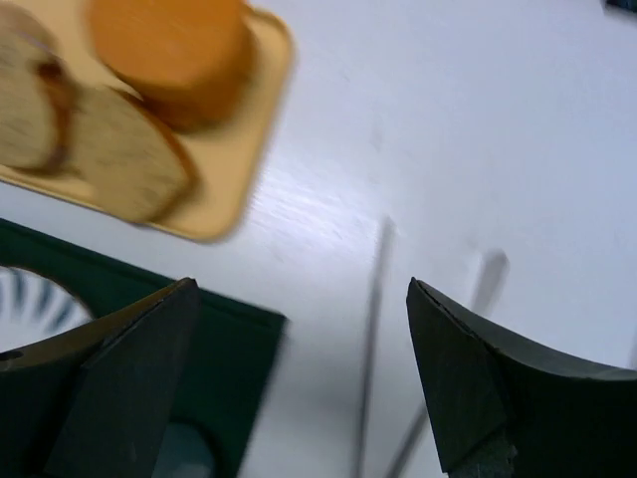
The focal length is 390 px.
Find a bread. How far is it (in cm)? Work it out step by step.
Position in the image: (126, 153)
Opposite edges: (81, 95), (166, 210)
Apparent size = √((166 − 81)² + (210 − 95)²) = 143 px
Physical size ≈ 12.1 cm
Depth = focal length × physical size / apparent size = 390 × 12.1 / 143 = 33.0 cm
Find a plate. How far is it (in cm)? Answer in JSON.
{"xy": [38, 309], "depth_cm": 33.5}
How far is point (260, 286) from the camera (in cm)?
35.0
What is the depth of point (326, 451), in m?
0.34
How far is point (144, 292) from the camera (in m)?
0.33
